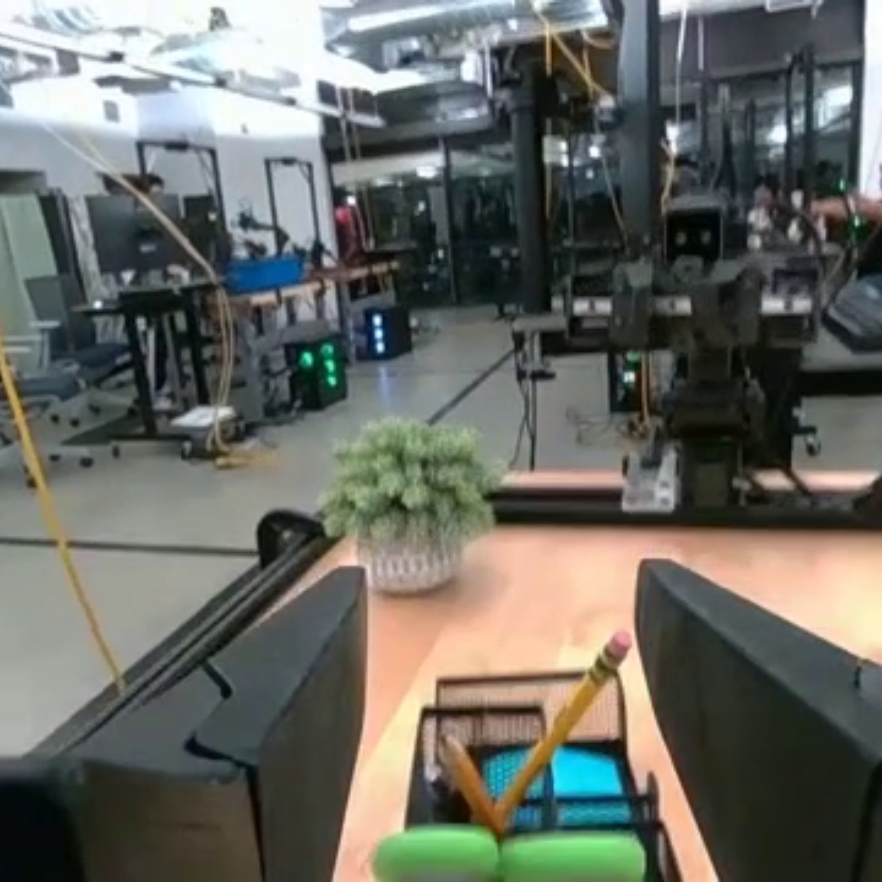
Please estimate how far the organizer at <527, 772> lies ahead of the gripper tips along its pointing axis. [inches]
Approx. 5.7 in.
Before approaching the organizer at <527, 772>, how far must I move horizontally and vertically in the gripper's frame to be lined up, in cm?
In gripper coordinates, pointing the fingers straight at the organizer at <527, 772> calls for a shift of 2.9 cm to the right and 16.4 cm down.
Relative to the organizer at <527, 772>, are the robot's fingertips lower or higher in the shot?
In the shot, the robot's fingertips appear higher than the organizer at <527, 772>.
